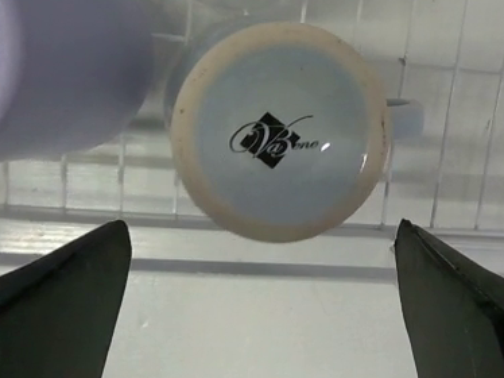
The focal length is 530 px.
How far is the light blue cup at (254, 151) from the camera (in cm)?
15.5
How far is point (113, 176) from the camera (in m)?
0.293
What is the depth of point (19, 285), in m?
0.099
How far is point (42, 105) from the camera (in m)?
0.132
